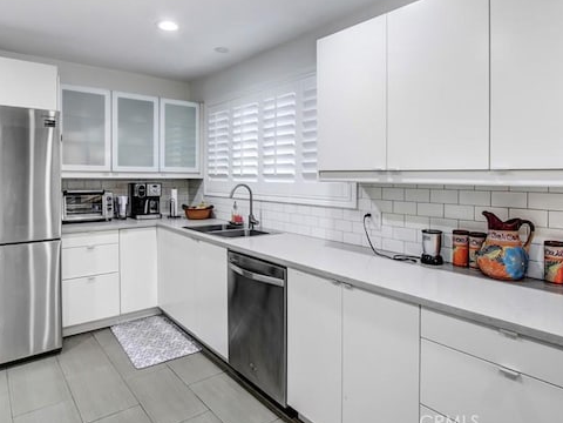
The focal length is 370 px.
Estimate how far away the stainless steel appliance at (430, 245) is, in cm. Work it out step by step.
Edges: (432, 229), (432, 265)
Actual size ≈ 19.4 cm
Size in pixels = 265 - 229 = 36 px
Distance from the camera = focal length * actual size / size in pixels = 370 * 19.4 / 36 = 199.4 cm
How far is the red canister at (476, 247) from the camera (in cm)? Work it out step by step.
Edges: (477, 231), (476, 268)
Actual size ≈ 18.8 cm
Size in pixels = sqrt((477 - 476)^2 + (268 - 231)^2) = 37 px
Distance from the camera = focal length * actual size / size in pixels = 370 * 18.8 / 37 = 188.0 cm
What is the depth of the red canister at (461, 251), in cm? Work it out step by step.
Edges: (460, 229), (460, 267)
Actual size ≈ 19.4 cm
Size in pixels = 267 - 229 = 38 px
Distance from the camera = focal length * actual size / size in pixels = 370 * 19.4 / 38 = 188.9 cm
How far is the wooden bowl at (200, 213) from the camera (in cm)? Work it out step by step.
Edges: (184, 213), (212, 212)
Actual size ≈ 28.9 cm
Size in pixels = sqrt((212 - 184)^2 + (213 - 212)^2) = 28 px
Distance from the camera = focal length * actual size / size in pixels = 370 * 28.9 / 28 = 381.9 cm
